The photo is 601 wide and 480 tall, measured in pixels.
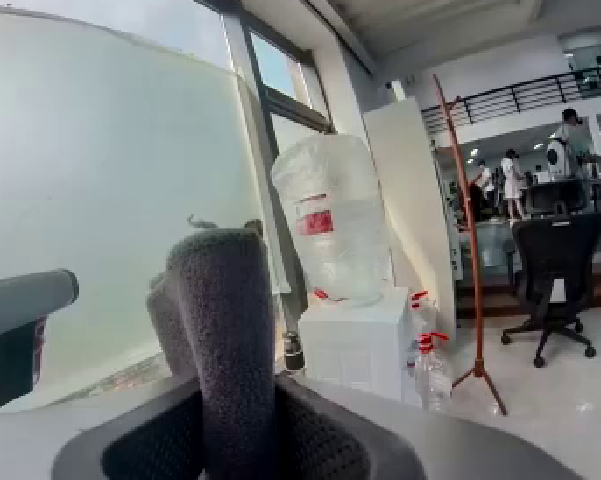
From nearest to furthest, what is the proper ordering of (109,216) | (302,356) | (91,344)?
(91,344), (109,216), (302,356)

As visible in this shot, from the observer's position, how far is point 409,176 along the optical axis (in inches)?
74.52

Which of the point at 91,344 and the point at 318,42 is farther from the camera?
the point at 318,42

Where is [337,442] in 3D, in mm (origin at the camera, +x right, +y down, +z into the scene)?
(13, 56, 65)

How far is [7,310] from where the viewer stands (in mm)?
90

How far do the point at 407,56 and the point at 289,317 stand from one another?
9.994 ft

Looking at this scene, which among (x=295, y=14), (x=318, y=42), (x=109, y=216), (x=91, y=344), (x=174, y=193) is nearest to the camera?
(x=91, y=344)

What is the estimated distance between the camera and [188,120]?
40.87 inches

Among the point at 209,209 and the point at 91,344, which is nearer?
the point at 91,344

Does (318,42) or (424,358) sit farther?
(318,42)

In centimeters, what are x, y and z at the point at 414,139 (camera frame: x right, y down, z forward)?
(82.1, -70.5, 182.9)

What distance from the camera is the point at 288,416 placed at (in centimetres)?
8.3

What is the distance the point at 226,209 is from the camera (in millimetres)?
1161

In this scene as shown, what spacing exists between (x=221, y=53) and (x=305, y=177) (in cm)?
117.7

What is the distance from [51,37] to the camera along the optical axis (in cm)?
53.8

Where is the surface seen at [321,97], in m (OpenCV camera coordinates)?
(0.204, -1.167, 2.080)

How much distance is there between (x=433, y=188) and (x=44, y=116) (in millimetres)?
2128

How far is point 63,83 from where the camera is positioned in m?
0.588

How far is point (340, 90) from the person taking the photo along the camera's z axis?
2.010 m

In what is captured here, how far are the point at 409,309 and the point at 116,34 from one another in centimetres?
147.9

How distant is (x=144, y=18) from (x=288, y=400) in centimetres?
150.9

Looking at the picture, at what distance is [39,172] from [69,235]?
0.211 m

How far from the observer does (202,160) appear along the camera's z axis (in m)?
1.075
